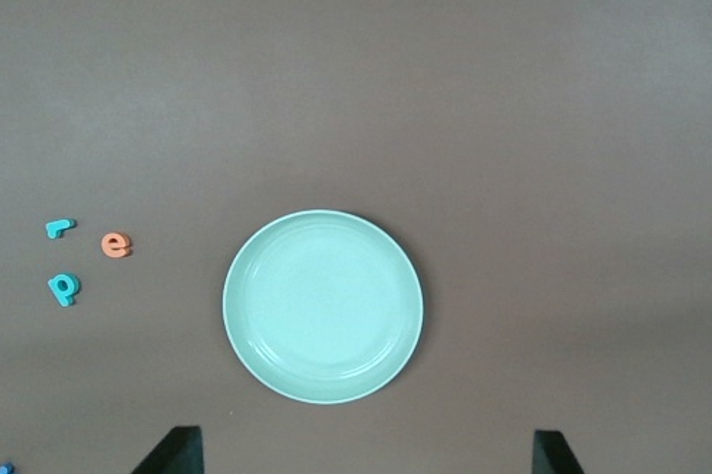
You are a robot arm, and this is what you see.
How far left or right of the fingertips is the plate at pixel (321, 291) in mm? Reply in plain English. Answer: Roughly 76 millimeters left.
Teleop check — nudging the hand 180 millimeters forward, would it still be short of the plate? (yes/no) Answer: yes
